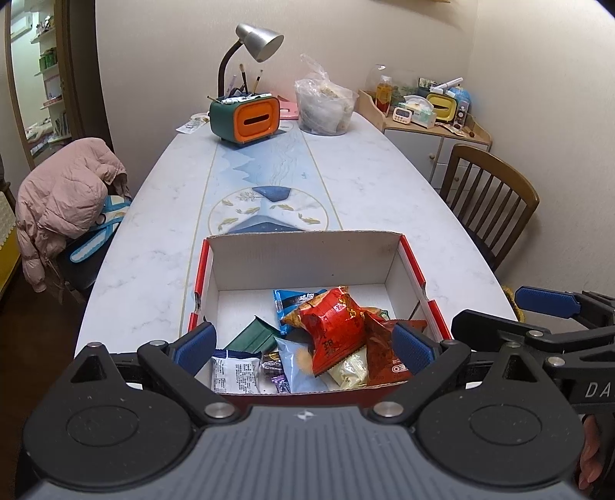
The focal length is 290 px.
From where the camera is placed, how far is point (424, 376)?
7.2cm

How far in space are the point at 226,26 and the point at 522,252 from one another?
1634 mm

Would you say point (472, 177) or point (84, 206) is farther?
point (472, 177)

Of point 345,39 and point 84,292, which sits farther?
point 345,39

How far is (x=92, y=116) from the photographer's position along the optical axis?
1.999 meters

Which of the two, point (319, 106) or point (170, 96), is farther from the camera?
point (170, 96)

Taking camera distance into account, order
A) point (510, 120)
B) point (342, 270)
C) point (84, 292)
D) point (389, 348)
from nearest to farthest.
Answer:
1. point (389, 348)
2. point (342, 270)
3. point (84, 292)
4. point (510, 120)

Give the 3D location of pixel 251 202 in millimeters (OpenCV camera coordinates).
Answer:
(-120, -122, 631)

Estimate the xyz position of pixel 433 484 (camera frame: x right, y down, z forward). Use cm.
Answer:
(2.3, 4.1, 3.6)

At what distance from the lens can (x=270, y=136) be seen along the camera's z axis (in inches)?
36.54

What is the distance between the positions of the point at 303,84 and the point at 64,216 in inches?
39.41

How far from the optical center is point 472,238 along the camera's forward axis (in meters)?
1.106

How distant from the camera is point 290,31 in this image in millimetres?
988

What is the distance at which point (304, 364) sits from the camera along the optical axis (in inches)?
12.83

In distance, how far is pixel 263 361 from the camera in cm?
33.6

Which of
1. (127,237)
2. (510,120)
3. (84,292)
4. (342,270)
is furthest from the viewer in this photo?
(510,120)

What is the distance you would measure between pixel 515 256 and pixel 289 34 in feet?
4.664

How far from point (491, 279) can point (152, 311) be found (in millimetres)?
629

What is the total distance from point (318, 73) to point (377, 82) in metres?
0.337

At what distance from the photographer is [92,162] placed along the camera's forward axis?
931 millimetres

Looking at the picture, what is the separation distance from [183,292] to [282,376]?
0.224 metres

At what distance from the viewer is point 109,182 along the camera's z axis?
1.011 m

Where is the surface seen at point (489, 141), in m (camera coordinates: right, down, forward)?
(0.902, -0.562, 1.112)
